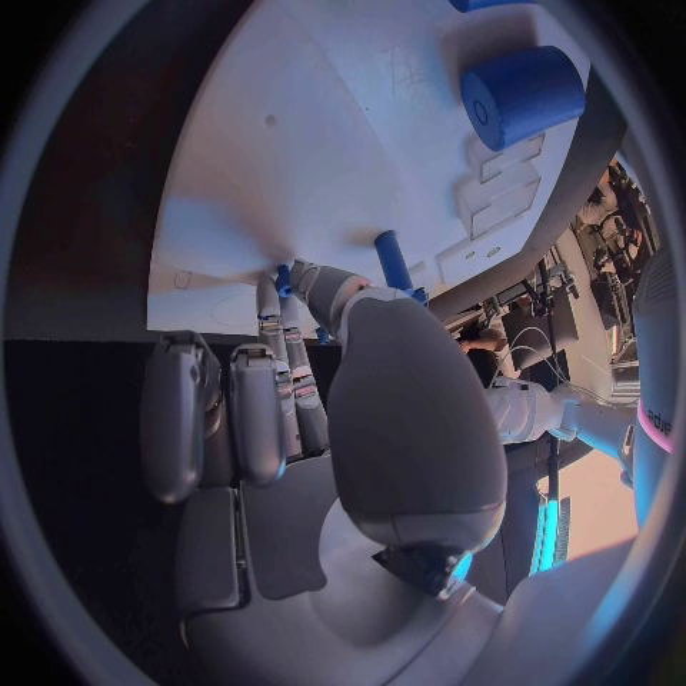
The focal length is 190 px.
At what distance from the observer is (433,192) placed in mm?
109

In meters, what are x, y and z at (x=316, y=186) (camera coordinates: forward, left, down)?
(0.089, 0.011, -0.067)

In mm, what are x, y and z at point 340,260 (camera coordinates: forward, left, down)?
(156, -2, -55)

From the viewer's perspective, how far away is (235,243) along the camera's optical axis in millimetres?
102

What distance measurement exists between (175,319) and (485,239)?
0.329 m

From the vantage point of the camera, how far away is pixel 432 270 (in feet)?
0.703

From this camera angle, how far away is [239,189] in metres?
0.074

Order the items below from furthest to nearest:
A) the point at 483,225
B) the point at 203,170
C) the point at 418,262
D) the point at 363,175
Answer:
the point at 418,262
the point at 483,225
the point at 363,175
the point at 203,170

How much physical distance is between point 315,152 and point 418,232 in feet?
0.359

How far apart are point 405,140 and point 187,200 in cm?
11.0

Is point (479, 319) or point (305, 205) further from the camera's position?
point (479, 319)

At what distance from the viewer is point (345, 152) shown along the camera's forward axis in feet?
0.247

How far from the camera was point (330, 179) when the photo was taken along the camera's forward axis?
0.087 meters

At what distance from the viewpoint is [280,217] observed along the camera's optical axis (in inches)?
3.90

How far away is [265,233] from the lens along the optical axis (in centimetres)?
10.5

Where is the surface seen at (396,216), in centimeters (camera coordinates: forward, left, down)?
(12.5, -4.3, -7.4)

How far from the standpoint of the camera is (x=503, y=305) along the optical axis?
39.97 inches

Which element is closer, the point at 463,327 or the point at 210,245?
the point at 210,245

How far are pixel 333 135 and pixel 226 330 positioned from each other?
19.9 cm

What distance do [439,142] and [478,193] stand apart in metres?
0.051

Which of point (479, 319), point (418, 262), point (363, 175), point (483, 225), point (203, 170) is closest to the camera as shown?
point (203, 170)

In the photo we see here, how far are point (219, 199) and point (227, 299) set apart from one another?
9.1cm

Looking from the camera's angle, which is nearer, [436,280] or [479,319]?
[436,280]
